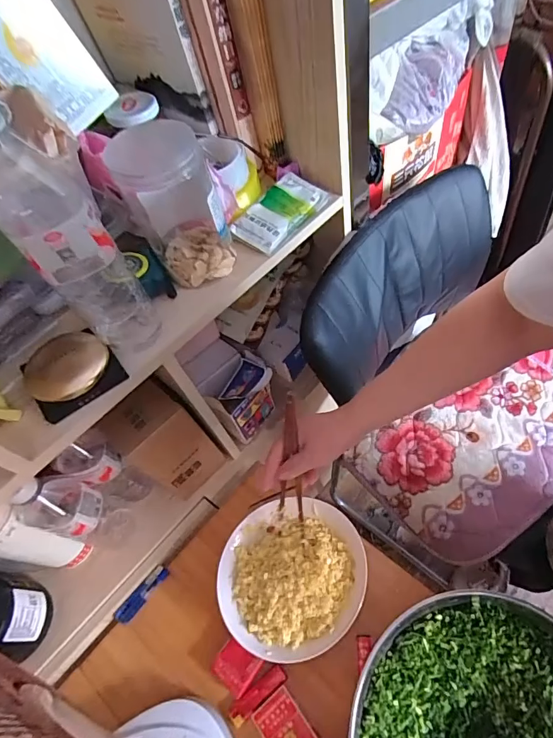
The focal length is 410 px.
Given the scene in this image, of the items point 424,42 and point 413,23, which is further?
point 424,42

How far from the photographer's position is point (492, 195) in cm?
85.2

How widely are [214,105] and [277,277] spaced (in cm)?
23.8

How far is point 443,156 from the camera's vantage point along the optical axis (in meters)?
0.768

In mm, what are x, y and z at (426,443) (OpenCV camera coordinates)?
(311, 154, 785)

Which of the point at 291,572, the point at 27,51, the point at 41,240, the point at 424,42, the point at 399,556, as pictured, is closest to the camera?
the point at 41,240

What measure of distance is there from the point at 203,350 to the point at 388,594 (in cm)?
47.5

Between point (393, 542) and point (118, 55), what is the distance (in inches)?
45.75

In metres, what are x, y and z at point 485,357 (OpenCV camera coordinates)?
(0.205, -0.010, 0.371)

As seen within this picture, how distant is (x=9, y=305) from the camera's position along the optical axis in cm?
45.8

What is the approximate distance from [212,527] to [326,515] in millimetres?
192

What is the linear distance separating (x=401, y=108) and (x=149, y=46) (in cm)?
33.7

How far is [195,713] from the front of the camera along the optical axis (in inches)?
20.22

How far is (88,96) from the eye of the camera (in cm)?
49.5

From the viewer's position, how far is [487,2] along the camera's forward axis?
609 millimetres

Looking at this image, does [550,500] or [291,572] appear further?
[550,500]

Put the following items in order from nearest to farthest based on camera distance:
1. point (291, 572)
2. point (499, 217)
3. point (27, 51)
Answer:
1. point (27, 51)
2. point (291, 572)
3. point (499, 217)

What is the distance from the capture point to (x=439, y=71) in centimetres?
63.0

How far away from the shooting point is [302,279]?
0.716 metres

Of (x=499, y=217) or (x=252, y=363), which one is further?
(x=499, y=217)

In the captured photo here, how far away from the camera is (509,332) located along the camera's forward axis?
0.351m

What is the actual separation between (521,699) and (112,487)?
0.611 meters

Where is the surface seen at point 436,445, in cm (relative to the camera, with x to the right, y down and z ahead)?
(33.1, 15.7, 78.3)
